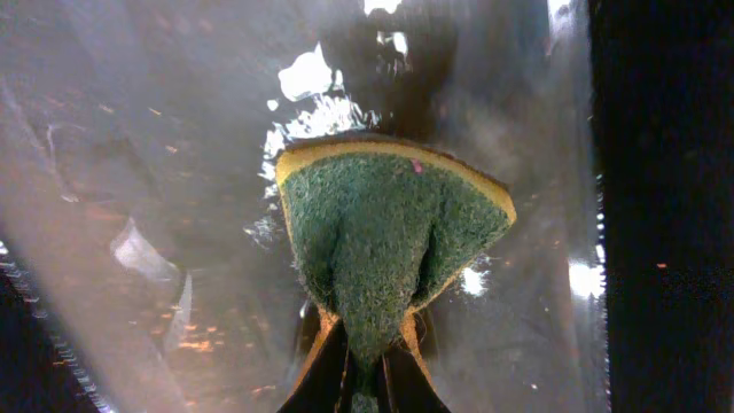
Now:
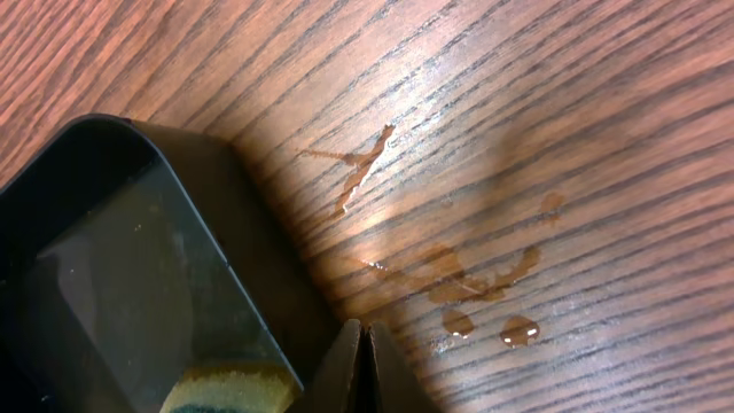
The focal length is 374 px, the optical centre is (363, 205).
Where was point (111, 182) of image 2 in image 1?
out of view
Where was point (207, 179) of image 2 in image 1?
out of view
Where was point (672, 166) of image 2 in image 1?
out of view
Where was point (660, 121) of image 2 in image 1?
out of view
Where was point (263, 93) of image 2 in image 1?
out of view
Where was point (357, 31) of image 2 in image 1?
out of view
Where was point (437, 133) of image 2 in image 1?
out of view
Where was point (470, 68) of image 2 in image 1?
out of view
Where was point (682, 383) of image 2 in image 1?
out of view
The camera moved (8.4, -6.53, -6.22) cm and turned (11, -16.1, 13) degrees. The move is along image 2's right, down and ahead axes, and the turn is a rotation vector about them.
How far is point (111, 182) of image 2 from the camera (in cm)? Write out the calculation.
Same point in image 1: out of view, so can't triangulate
Depth by eye ~ 14.6 cm
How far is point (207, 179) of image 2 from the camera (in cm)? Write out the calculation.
Same point in image 1: out of view, so can't triangulate
Depth by eye ~ 11.4 cm
